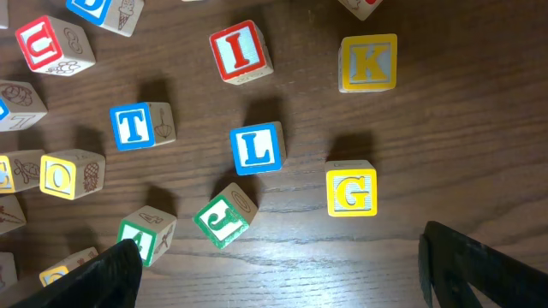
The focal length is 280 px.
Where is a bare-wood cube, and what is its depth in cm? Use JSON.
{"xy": [71, 167], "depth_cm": 20.3}
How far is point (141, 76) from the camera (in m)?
0.21
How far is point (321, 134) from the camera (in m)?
0.20
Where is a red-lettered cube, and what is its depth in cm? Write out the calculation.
Position in the image: (238, 46)
Edges: (216, 62), (265, 44)
Apparent span = √((265 - 216)² + (62 - 44)²) = 52 px
Physical span ≈ 3.2 cm
Depth = focal length · physical span / apparent span = 280 · 3.2 / 52 = 17.2 cm
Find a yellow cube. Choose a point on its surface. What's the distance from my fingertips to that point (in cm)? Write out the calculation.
Where the fingertips would meet: pixel (270, 254), depth ≈ 9.5 cm
Yellow cube: pixel (351, 174), depth ≈ 17.0 cm
Forward = object depth - fingertip depth = 17.0 - 9.5 = 7.5 cm
Right of the fingertips ≈ 4.9 cm
Down from the fingertips ≈ -2.1 cm
Straight-line distance = √(forward² + right² + down²) = √(7.5² + 4.9² + (-2.1)²) = 9.2 cm
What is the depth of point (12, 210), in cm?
24.7
